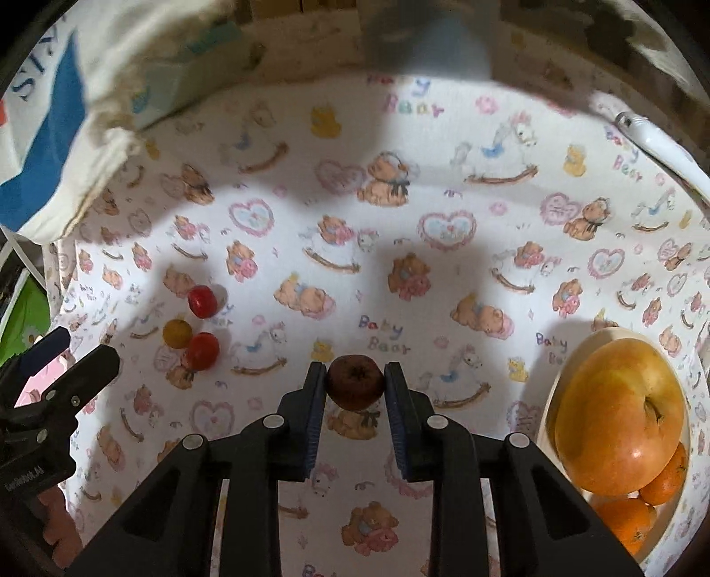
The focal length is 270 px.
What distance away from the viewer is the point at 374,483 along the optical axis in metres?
0.125

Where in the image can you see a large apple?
[618, 415]

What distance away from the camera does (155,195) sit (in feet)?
0.550

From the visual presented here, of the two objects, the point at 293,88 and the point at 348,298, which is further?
the point at 348,298

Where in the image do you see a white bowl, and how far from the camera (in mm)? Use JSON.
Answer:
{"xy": [550, 400], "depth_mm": 114}

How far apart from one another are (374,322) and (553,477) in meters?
0.150

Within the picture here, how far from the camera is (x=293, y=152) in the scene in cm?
13.0

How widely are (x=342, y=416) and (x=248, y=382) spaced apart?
67mm

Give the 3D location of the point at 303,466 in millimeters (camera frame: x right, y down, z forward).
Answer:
(-14, 46, 64)

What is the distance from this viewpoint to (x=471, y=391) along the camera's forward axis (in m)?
0.152

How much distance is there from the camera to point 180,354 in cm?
18.0

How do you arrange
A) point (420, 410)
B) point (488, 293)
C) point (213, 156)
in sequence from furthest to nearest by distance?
point (488, 293) > point (213, 156) > point (420, 410)

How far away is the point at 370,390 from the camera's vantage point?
111 mm

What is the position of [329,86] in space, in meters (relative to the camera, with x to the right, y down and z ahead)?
(-0.012, -0.102, 0.101)

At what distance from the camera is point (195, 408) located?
0.505 ft

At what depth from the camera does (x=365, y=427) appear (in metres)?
0.145

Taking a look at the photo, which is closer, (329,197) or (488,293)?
(329,197)

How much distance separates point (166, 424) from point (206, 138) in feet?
0.632

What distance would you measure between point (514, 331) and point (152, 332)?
11.72 inches

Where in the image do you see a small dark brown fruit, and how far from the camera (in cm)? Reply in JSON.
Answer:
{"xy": [355, 382], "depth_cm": 11.1}
